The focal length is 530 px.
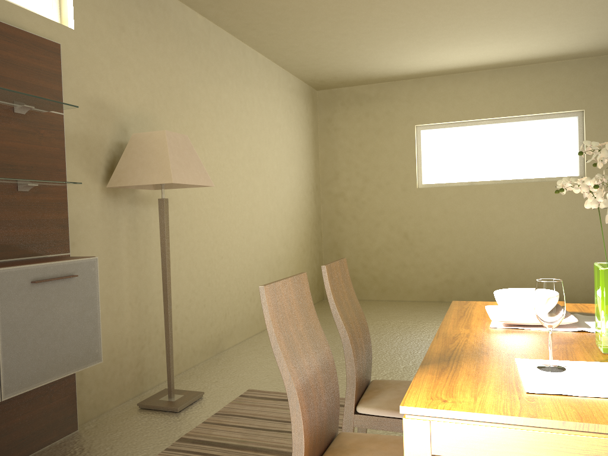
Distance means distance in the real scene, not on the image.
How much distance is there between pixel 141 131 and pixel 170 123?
1.22 ft

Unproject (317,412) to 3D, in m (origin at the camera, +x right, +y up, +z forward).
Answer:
(0.04, -0.56, 1.59)

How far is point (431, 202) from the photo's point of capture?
7.02 meters

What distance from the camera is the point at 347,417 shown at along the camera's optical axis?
204 cm

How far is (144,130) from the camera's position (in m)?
3.81

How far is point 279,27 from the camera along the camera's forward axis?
4.95 m

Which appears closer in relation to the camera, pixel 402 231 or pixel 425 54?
pixel 425 54

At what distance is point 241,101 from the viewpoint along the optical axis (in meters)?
5.28

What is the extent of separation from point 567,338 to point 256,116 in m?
4.42

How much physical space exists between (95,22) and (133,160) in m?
0.93

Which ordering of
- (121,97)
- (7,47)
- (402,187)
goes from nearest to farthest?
(7,47)
(121,97)
(402,187)

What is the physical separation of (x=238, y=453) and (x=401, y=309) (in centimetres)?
418

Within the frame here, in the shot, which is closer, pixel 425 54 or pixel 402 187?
pixel 425 54

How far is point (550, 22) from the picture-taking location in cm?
509

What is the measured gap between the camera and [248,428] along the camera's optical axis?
9.95 ft

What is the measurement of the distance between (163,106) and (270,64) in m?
2.27

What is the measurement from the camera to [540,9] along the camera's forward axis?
4.73 meters

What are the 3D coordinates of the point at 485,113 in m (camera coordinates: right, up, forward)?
(2.33, 1.46, 6.75)

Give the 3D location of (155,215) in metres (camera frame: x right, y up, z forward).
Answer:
(-1.10, 0.09, 3.91)

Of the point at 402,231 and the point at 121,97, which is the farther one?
the point at 402,231

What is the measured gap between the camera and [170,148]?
3.29 metres

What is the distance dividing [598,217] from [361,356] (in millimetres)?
5379

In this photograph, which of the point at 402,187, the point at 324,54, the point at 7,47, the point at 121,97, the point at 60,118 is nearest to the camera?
the point at 7,47
